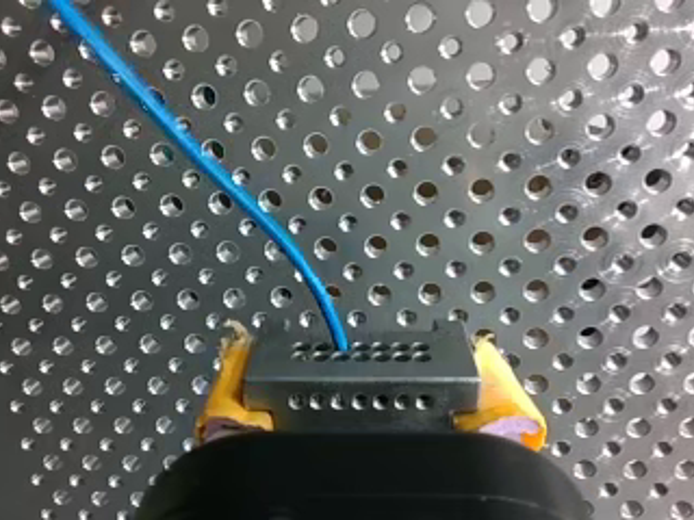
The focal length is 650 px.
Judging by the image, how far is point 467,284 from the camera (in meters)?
0.252

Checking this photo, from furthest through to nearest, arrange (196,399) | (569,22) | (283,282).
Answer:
(196,399) → (283,282) → (569,22)

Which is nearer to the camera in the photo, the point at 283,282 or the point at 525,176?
the point at 525,176

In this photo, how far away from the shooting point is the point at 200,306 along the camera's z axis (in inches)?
10.66

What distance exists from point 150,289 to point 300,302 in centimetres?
6.3

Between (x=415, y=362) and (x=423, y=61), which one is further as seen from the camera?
(x=423, y=61)

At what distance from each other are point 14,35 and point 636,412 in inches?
11.00

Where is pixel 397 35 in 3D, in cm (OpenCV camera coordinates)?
(1.8, -7.7, 22.8)

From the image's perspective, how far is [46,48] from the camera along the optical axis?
246 millimetres

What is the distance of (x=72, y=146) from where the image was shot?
0.256 m

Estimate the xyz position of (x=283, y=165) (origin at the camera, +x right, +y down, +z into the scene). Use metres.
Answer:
(-0.024, -0.036, 0.247)

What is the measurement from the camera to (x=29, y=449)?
30.7 centimetres

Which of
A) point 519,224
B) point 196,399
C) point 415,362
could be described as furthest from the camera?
point 196,399

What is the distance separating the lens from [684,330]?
24.7 cm

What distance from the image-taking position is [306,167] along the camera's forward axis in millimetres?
246

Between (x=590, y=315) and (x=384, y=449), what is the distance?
184 mm

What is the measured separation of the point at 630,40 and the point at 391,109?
0.082 metres

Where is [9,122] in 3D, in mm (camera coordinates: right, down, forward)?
(-131, -53, 257)

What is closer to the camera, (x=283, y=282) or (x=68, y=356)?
(x=283, y=282)

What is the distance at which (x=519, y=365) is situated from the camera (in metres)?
0.260

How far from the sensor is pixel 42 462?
307mm

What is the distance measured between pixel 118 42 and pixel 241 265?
0.094 metres

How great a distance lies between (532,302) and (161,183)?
0.151m
